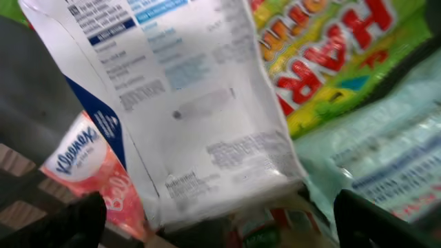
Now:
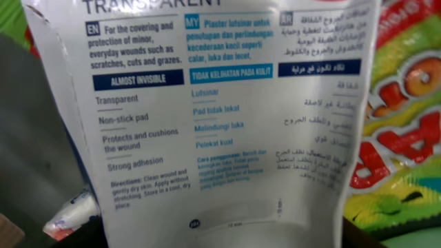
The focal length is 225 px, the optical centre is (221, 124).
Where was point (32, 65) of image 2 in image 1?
[18, 30]
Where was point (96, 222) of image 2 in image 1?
on the gripper
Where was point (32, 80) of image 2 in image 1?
[21, 44]
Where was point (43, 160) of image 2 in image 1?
[43, 109]
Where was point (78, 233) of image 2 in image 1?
on the gripper
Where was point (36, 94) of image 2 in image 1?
[26, 55]
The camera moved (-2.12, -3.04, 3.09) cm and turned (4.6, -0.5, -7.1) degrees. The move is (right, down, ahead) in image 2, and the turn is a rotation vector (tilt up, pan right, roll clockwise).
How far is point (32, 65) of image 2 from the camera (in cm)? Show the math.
Same point in image 1: (18, 30)
Lens distortion: small
Corrected for the turn = (18, 30) rotated by (-4.6, 0.5, 7.1) degrees = (40, 28)
Shift in y = 28 − 65 = -37 px
Pixels from centre = 28 − 124 = -96 px
Depth = (focal length × move down − pixels from centre × move ahead) ÷ shift = (225 × (-3.04) − (-96) × 3.09) ÷ (-37) = (-684 − (-296.64)) ÷ (-37) = -387.36 ÷ (-37) = 10.5 cm
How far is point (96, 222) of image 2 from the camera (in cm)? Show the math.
Same point in image 1: it moves with the camera, so can't triangulate
Estimated depth ≈ 6.8 cm
